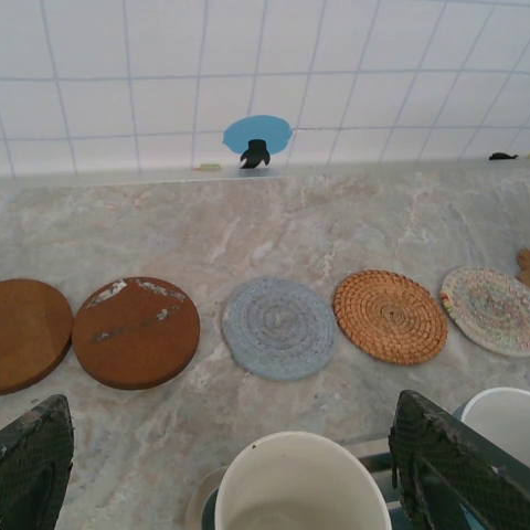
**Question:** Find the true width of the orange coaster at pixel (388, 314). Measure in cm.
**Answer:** 10.7 cm

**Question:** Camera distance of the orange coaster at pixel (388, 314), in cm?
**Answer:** 41.1 cm

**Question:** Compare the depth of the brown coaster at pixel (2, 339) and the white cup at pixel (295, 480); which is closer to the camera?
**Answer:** the white cup

